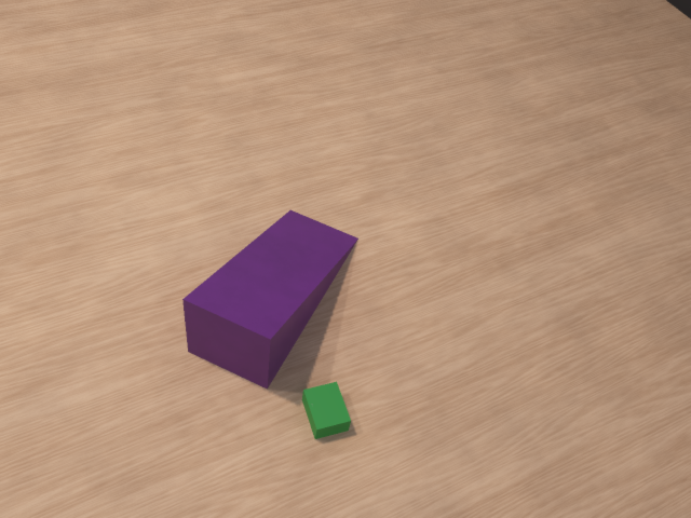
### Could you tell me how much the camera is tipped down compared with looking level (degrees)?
50

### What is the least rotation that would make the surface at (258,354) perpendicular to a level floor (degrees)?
0

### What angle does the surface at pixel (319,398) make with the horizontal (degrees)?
0

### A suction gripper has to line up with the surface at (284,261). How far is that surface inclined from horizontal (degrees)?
22

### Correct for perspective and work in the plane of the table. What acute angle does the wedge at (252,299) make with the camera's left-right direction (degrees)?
66

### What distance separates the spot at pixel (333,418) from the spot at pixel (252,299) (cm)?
10

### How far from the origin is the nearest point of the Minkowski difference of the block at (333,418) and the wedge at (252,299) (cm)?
3

